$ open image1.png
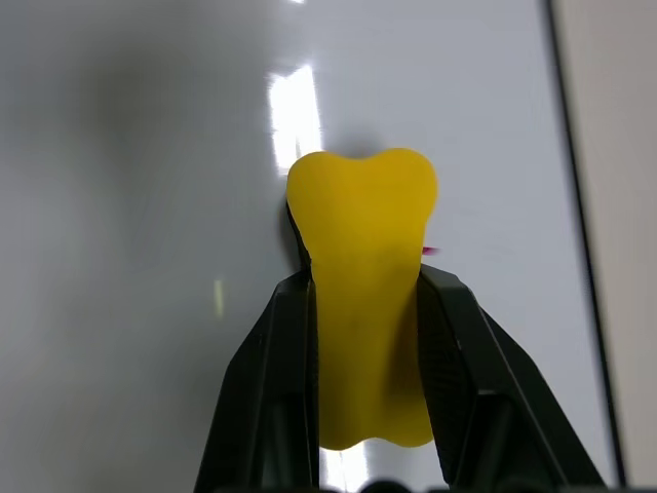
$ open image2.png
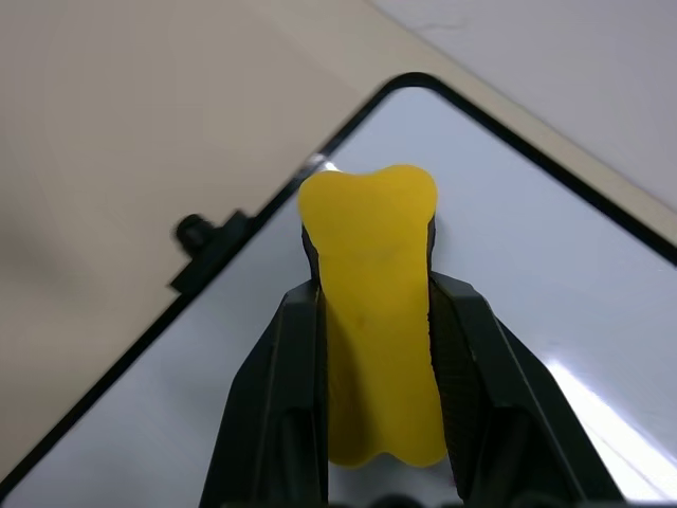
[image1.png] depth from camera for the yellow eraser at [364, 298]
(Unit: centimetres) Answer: 8.8 centimetres
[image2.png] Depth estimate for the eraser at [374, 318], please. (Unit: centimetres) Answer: 9.1 centimetres
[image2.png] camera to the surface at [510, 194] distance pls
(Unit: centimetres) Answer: 11.6 centimetres
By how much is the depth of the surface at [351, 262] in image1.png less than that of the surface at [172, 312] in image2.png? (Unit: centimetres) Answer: 3.2 centimetres
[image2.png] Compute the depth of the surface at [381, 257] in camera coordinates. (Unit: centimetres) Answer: 9.7 centimetres
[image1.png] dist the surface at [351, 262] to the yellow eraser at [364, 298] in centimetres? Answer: 0.8 centimetres
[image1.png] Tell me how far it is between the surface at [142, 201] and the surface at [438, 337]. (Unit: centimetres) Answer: 7.6 centimetres
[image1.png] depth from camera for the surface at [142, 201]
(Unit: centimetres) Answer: 10.0 centimetres
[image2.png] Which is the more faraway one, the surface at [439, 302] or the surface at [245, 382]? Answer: the surface at [439, 302]
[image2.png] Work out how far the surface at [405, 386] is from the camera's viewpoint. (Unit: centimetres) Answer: 9.0 centimetres
